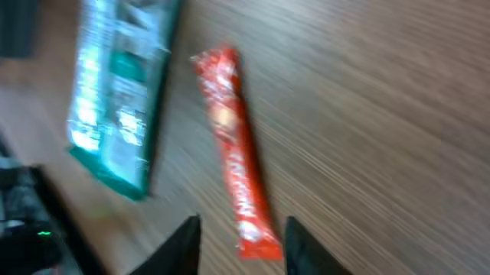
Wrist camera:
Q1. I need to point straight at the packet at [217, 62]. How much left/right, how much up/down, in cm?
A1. Left 2.0 cm / up 4.5 cm.

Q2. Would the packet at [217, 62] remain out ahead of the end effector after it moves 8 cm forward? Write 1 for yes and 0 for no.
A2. 1

